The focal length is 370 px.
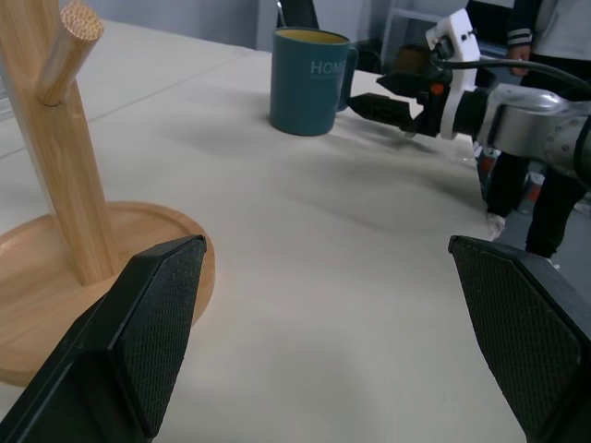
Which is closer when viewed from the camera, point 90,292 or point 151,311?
point 151,311

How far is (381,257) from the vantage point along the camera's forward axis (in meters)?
0.25

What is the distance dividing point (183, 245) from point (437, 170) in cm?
34.0

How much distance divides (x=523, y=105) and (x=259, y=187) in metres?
0.26

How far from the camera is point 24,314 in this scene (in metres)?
0.18

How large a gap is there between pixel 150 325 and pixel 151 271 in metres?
0.01

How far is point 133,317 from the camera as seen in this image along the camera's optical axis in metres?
0.06

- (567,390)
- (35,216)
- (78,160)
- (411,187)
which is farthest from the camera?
(411,187)

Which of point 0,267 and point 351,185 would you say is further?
point 351,185

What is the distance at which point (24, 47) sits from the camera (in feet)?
0.42

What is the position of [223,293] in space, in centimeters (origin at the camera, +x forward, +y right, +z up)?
(21.1, -4.2, -4.2)

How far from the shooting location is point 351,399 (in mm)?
167

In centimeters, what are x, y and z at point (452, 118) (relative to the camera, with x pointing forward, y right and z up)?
(37.2, 16.1, 10.7)

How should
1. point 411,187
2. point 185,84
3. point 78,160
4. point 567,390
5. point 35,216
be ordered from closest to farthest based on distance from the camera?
1. point 567,390
2. point 78,160
3. point 35,216
4. point 411,187
5. point 185,84

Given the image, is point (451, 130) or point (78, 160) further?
point (451, 130)

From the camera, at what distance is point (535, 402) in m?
0.07

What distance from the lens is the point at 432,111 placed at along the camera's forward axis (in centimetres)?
38.2

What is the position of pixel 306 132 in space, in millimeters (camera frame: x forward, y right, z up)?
(405, 11, 100)

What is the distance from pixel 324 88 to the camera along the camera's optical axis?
38.0cm

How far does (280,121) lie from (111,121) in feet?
0.59

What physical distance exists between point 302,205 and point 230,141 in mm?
130

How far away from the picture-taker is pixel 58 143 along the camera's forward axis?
147mm

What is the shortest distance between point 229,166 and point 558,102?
0.30m
